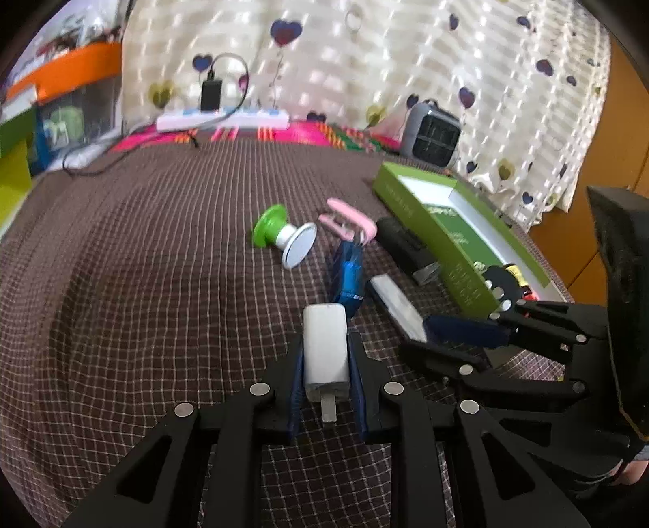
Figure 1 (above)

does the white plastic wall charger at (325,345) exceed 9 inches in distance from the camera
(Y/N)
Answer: N
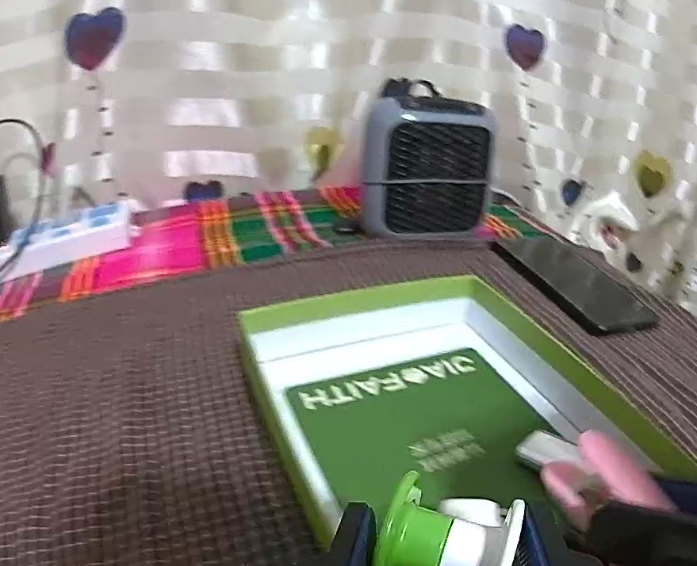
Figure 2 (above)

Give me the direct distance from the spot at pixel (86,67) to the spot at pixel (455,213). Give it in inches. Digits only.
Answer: 15.8
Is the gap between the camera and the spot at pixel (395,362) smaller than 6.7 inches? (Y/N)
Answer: N
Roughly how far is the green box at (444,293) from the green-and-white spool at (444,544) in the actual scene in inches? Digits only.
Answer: 8.3
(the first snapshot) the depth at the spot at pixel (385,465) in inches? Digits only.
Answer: 3.7
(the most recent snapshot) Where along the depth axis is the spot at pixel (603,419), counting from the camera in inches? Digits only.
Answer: 8.1
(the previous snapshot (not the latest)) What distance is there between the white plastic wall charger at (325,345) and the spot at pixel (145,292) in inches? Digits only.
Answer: 4.6
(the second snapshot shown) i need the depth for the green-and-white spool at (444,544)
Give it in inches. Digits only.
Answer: 3.8
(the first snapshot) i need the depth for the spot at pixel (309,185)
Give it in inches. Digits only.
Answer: 10.3
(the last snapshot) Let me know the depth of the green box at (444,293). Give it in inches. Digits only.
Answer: 11.7
